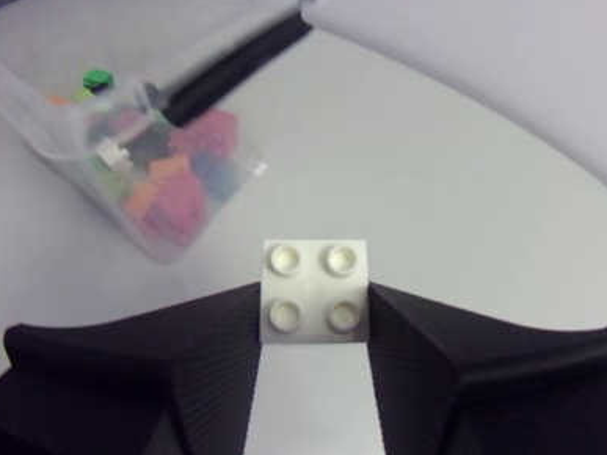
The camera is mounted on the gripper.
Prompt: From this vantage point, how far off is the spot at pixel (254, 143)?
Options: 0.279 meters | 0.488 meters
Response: 0.279 meters

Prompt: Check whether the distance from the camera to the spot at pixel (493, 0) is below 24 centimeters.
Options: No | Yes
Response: No

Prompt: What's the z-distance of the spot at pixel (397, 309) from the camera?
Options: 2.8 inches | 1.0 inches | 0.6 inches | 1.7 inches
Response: 2.8 inches

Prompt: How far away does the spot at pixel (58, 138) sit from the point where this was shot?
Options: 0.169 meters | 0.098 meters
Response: 0.098 meters

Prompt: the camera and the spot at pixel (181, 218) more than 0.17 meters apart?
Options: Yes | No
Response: Yes

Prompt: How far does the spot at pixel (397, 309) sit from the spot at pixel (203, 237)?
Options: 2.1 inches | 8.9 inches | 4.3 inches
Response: 8.9 inches

